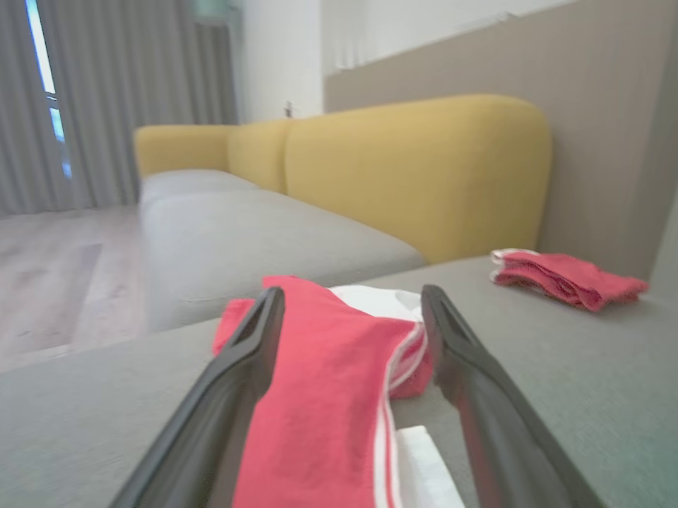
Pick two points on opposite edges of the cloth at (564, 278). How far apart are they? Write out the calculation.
True size ≈ 20.0 cm
Endpoints: (492, 257), (637, 300)
Size in the image = √((637 − 492)² + (300 − 257)²) = 151 px
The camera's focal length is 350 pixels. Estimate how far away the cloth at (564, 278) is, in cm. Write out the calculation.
Distance = focal length × true size ÷ size in the image = 350 × 20.0 ÷ 151 = 46.4 cm
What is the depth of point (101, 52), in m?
2.683
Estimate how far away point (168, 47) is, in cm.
290.0
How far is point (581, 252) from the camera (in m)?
0.843
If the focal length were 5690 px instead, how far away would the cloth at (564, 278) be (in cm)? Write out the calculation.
Distance = focal length × true size ÷ size in the image = 5690 × 20.0 ÷ 151 = 753.6 cm
